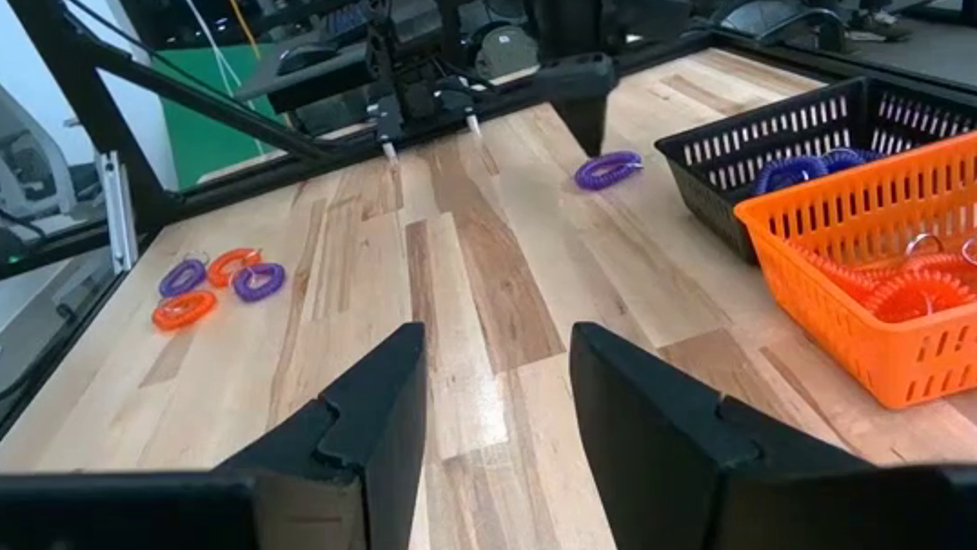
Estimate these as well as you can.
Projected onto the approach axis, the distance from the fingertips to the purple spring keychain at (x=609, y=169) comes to 0.40 meters.
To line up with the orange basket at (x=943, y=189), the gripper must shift right.
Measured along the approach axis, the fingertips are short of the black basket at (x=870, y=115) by 0.30 meters.
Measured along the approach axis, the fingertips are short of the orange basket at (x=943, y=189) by 0.20 meters.
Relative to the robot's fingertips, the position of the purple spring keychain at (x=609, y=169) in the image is higher.
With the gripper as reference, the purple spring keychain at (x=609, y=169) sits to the right.
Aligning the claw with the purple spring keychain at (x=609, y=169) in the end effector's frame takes 0.12 meters right and 0.06 meters down.
